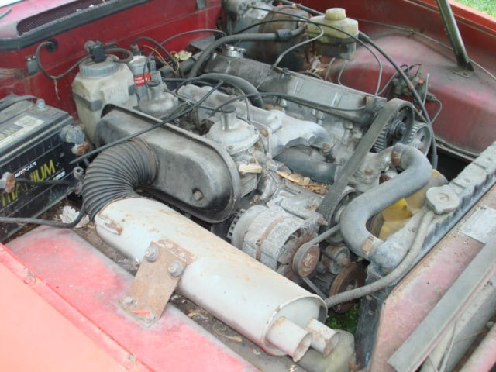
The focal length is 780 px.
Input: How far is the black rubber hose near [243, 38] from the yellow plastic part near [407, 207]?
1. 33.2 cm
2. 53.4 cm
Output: 2
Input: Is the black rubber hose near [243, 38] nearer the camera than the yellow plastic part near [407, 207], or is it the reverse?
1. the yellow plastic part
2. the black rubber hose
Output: 1
